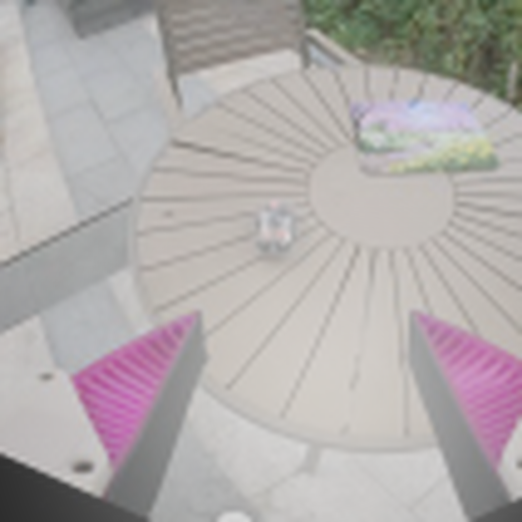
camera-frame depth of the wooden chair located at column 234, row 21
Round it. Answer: about 1.25 m
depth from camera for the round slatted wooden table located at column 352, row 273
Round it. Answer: about 0.61 m
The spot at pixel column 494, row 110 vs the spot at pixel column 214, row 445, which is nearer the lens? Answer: the spot at pixel column 494, row 110
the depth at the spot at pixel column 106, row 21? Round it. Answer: about 2.91 m
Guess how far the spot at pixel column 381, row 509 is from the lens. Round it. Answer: about 1.07 m
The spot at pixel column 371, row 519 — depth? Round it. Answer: about 1.05 m
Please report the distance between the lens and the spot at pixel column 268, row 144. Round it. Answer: about 0.79 m
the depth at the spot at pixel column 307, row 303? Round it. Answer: about 0.59 m
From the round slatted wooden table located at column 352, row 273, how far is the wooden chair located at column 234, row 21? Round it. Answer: about 1.04 m
